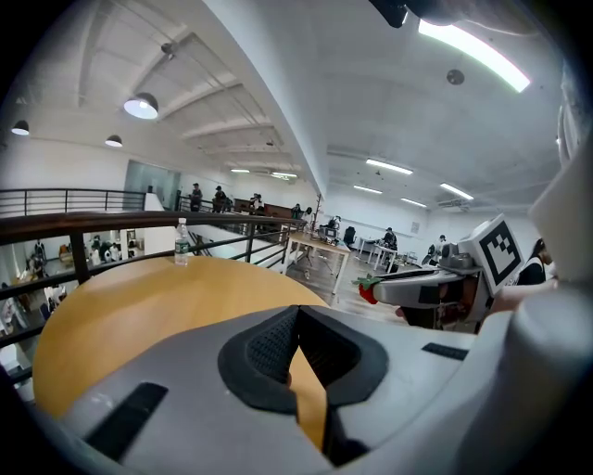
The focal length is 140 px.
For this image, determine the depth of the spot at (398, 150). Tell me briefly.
About 306.6cm.

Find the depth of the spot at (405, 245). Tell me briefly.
Around 549.8cm.

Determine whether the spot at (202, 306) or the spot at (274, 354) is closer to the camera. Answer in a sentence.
The spot at (274, 354) is closer to the camera.

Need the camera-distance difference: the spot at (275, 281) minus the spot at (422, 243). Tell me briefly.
About -463.1cm.

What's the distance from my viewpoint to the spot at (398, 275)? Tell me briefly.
Looks like 18.8cm.

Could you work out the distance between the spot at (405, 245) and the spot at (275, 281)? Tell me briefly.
Best guess: 698.6cm.

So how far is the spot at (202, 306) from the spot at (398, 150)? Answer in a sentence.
It's about 493.6cm.

